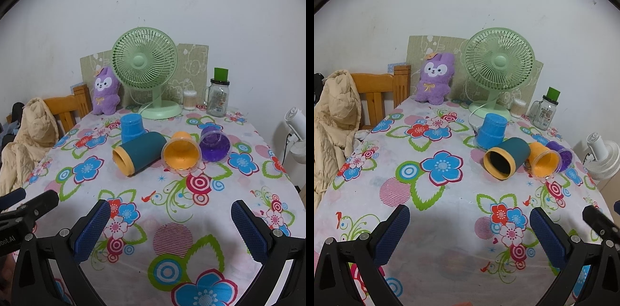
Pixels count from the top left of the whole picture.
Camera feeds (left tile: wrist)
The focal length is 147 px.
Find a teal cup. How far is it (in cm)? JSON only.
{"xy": [139, 153], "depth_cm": 28.0}
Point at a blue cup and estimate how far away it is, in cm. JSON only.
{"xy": [131, 128], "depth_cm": 32.6}
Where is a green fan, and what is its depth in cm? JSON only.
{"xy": [145, 65], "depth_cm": 35.9}
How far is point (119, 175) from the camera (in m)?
0.297
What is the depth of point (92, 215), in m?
0.082
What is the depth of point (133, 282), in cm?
13.9
